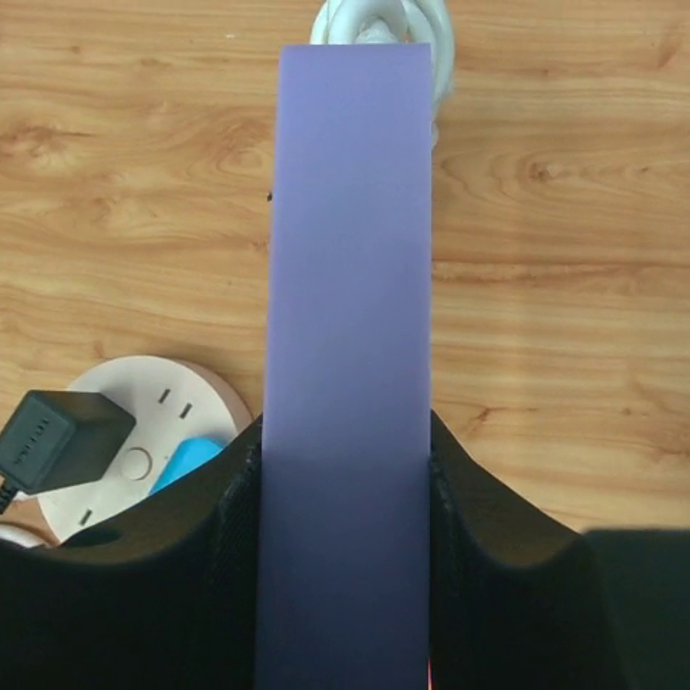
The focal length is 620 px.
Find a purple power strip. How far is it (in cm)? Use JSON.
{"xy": [348, 259], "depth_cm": 11.2}
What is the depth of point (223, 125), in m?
0.327
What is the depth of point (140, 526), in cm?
7.8
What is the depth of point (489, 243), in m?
0.307
